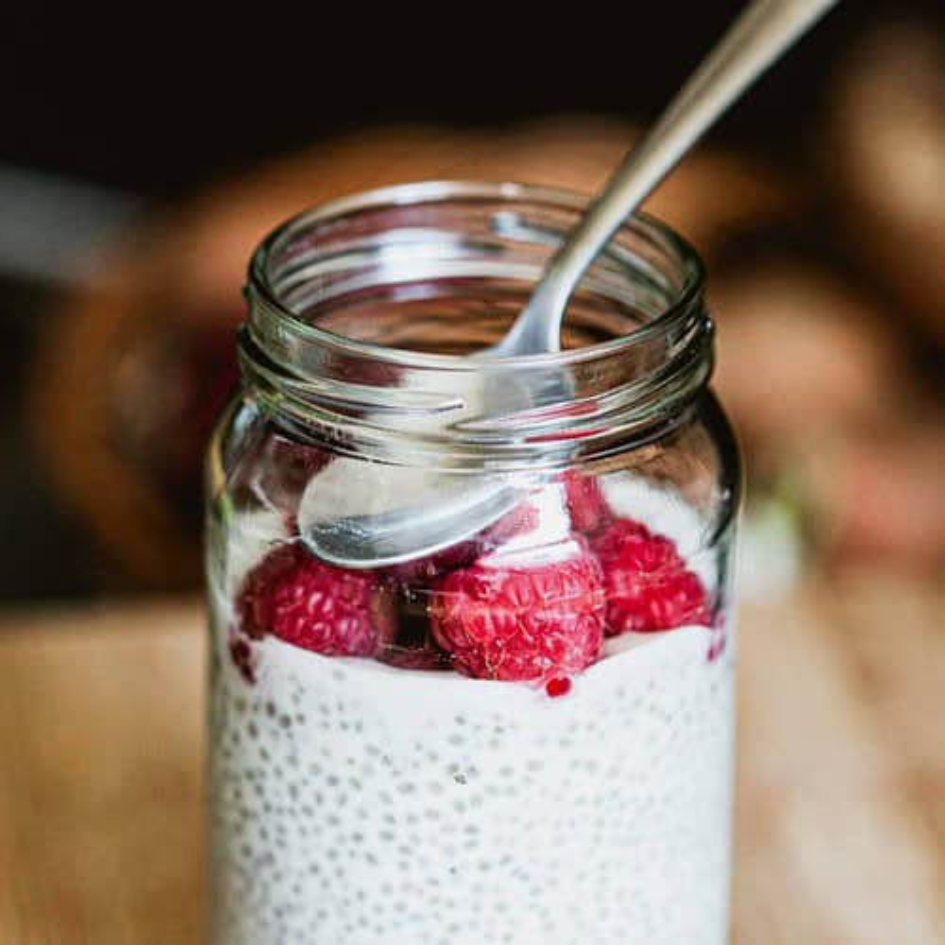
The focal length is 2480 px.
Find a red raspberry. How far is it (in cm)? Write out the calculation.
Pixel: (520, 618)
Edges: (431, 624), (601, 613)
Span in pixels = √((601 − 431)² + (624 − 613)²) = 170 px
Real span ≈ 2.1 cm
Depth = focal length × real span ÷ span in pixels = 2480 × 2.1 ÷ 170 = 30.6 cm
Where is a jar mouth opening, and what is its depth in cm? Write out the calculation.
Pixel: (469, 191)
Edges: (250, 263), (704, 278)
Span in pixels = √((704 − 250)² + (278 − 263)²) = 454 px
Real span ≈ 5.9 cm
Depth = focal length × real span ÷ span in pixels = 2480 × 5.9 ÷ 454 = 32.2 cm
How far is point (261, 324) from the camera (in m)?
0.310
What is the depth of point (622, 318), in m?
0.340
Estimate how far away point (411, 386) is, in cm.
29.6
